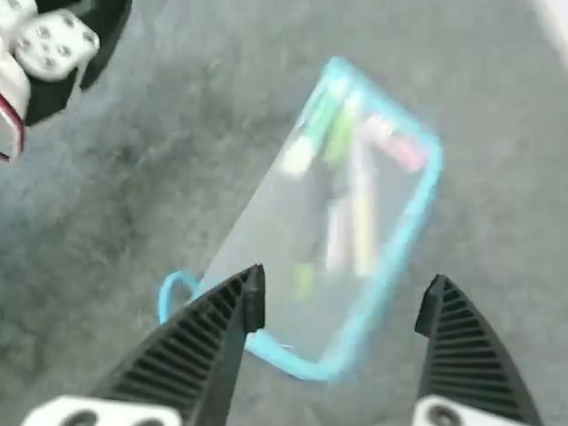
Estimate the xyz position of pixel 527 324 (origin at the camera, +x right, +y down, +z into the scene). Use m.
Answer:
(0.215, 0.099, 0.356)

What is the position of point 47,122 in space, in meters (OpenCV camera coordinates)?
(-0.173, -0.066, 0.304)

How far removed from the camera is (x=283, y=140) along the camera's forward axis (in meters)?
0.33

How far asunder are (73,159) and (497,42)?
0.38 metres

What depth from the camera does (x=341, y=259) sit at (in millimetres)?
333

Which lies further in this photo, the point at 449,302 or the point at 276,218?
the point at 276,218

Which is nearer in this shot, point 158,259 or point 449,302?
point 449,302

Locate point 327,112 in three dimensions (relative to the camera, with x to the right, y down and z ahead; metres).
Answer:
(0.037, -0.085, 0.344)

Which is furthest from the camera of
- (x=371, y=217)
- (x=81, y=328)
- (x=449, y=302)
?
(x=371, y=217)

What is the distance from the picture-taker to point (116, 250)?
304 mm

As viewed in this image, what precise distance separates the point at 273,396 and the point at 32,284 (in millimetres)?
192

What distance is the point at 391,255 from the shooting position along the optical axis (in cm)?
34.1

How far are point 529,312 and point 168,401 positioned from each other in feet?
1.22

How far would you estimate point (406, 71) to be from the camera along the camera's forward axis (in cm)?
36.2

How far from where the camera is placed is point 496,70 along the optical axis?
1.244 ft

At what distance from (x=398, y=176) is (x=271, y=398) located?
207mm

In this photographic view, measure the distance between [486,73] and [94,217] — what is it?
14.20 inches

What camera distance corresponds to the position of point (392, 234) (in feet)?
1.13

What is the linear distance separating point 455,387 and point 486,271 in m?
0.31

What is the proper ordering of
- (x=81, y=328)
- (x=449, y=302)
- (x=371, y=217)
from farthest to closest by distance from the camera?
(x=371, y=217) → (x=81, y=328) → (x=449, y=302)

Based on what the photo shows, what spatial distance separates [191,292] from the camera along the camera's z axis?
30.9 cm

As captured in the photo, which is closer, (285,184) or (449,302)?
(449,302)

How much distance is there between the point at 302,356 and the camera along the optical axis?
1.042 ft
